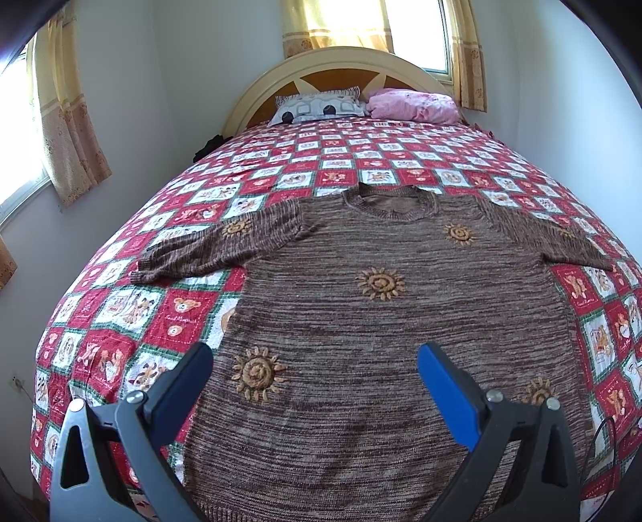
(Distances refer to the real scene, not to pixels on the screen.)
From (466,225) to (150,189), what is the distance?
189.5 cm

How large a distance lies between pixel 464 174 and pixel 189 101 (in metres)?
2.11

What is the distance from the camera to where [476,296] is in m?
0.23

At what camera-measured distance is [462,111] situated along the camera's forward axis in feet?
4.42

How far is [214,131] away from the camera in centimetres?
168.9

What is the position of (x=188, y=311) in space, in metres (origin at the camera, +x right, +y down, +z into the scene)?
(-0.158, 0.048, 0.279)

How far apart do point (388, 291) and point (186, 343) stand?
23.6 cm

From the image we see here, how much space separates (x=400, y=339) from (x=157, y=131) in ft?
7.03

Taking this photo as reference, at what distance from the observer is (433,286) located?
0.852 ft

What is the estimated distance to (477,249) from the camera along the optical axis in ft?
0.94

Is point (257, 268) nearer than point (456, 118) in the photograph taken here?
Yes

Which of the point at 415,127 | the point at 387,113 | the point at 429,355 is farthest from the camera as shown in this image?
the point at 387,113

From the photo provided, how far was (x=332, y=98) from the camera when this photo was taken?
127.9 centimetres

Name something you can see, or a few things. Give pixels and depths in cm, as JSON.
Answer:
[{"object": "pink pillow", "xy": [413, 105], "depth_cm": 111.9}, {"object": "patterned pillow", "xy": [317, 107], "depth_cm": 129.3}, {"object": "brown knitted sweater", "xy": [360, 321], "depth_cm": 24.0}]

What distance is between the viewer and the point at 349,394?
188 mm

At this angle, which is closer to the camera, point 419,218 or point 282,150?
point 419,218

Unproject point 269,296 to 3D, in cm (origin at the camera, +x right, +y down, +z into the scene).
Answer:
(-5.1, 2.7, 28.1)

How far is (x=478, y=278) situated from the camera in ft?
0.82
